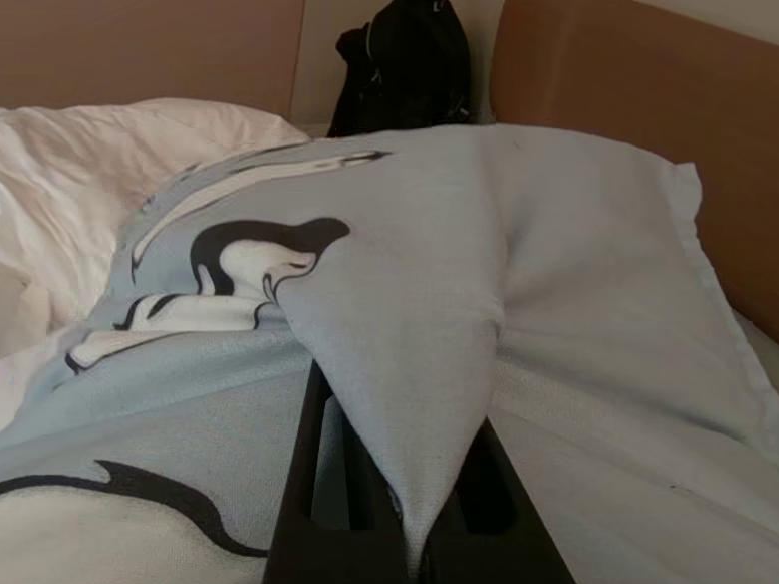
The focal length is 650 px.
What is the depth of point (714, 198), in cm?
89.0
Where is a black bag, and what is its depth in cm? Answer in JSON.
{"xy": [404, 53], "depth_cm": 154.7}
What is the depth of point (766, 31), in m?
0.865
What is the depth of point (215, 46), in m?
1.961
